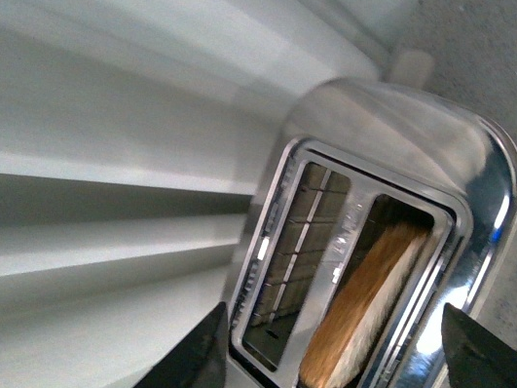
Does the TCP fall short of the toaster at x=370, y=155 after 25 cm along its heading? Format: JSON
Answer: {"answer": false}
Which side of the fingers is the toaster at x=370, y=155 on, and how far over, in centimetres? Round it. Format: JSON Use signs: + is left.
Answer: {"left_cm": -4}
